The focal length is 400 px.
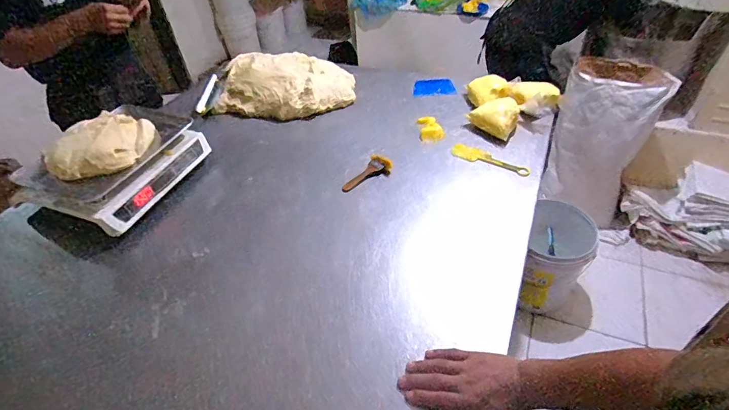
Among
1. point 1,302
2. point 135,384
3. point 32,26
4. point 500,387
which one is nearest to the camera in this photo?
point 500,387

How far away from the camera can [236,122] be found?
1.16m

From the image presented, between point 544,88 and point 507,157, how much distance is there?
0.23 m

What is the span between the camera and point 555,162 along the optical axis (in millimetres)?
1773

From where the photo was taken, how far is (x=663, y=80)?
1.41 meters

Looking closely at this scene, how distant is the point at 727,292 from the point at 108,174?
213.3cm

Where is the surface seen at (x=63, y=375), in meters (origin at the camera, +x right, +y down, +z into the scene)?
(-0.448, 0.254, 0.610)

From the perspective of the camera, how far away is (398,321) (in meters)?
0.67

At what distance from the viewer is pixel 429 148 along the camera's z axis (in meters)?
1.00

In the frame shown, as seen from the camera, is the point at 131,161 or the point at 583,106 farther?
the point at 583,106

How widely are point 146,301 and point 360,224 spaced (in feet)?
1.37

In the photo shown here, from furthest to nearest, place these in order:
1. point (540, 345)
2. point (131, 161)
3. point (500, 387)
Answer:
point (540, 345) > point (131, 161) > point (500, 387)

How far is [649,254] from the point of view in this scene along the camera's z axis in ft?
5.43

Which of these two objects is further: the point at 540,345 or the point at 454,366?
the point at 540,345

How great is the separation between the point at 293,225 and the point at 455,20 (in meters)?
1.54

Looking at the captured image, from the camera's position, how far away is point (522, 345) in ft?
4.78

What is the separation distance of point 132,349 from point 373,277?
41.0 centimetres

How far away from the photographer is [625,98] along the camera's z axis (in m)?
1.34

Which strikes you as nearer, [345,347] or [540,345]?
[345,347]

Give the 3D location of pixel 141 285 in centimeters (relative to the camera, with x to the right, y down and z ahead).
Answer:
(-41.0, 14.9, 74.9)

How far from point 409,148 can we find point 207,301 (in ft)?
1.88

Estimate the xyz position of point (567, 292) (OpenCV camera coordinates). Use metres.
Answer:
(0.752, 0.323, 1.474)

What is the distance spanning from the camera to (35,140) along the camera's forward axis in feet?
6.47
